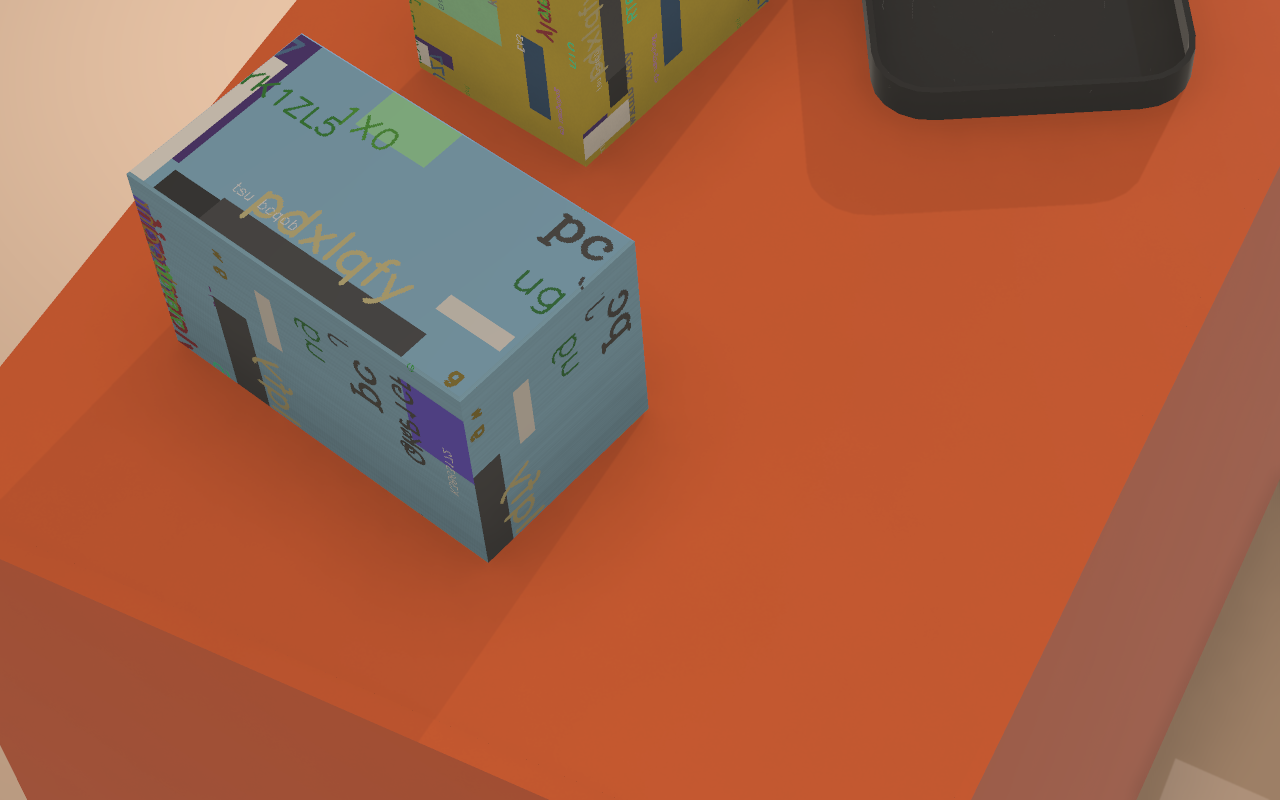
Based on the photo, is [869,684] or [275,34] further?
[275,34]

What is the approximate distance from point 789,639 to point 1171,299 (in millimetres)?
162

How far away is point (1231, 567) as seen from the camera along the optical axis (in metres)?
1.112

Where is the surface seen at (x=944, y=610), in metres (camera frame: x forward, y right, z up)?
(0.712, 0.082, -0.057)

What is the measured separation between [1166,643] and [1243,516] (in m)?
0.122

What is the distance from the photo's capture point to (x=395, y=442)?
2.351 feet

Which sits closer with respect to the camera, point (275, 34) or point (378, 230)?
point (378, 230)

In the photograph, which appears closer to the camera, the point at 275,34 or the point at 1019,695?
the point at 1019,695

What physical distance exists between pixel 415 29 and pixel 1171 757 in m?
0.475

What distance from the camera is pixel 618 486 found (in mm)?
742

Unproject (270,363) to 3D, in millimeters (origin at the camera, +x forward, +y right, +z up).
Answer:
(742, -104, 10)

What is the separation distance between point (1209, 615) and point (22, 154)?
636 millimetres

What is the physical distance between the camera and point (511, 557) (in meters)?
0.730

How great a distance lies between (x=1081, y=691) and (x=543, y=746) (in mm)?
194

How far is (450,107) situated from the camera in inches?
32.82

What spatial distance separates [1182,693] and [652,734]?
472 mm

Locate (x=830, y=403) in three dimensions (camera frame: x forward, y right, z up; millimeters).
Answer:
(756, 55, -1)

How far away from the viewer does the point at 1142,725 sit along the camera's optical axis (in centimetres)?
100.4

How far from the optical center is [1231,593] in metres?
1.142

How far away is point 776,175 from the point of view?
809 mm

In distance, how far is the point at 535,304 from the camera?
686 millimetres
